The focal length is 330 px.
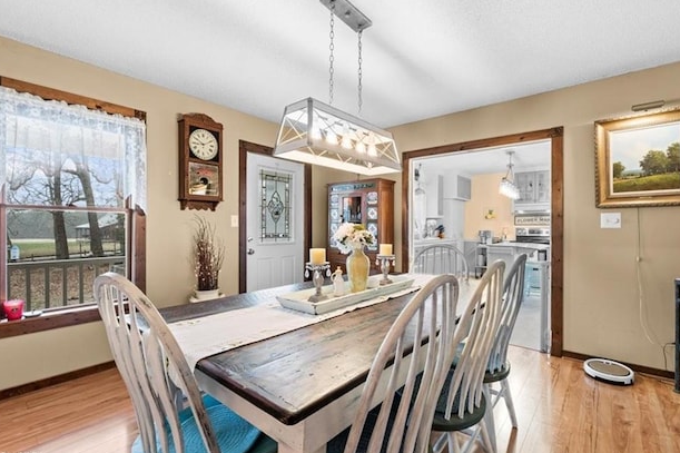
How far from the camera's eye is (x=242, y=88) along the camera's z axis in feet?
9.81

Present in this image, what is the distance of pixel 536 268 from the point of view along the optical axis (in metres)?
4.80

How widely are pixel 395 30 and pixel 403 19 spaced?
0.11m

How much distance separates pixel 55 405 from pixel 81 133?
1.90 m

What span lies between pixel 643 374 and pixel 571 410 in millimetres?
1040

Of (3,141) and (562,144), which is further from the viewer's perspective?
(562,144)

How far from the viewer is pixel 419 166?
234 inches

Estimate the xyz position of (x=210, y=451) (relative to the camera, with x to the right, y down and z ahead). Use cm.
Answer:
(-34, 59, 88)

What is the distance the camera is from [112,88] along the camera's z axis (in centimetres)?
270

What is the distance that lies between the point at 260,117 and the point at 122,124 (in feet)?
4.67

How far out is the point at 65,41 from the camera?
88.9 inches

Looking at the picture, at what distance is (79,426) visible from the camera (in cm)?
194

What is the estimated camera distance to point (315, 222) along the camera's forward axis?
14.7 ft

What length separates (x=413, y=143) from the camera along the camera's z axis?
385cm

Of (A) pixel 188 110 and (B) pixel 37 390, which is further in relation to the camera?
(A) pixel 188 110

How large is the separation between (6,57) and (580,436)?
4214 mm

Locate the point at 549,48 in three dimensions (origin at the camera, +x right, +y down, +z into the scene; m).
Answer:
(1.43, -1.22, 2.23)

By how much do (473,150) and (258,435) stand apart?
3.26 metres

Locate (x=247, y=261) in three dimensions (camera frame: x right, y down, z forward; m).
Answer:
(-1.02, 0.38, 3.70)

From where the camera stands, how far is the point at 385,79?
108 inches

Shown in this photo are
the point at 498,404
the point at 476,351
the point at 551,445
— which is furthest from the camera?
the point at 498,404

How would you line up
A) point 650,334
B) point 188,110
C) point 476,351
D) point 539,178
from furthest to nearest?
point 539,178 > point 188,110 > point 650,334 > point 476,351

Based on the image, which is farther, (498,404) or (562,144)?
(562,144)
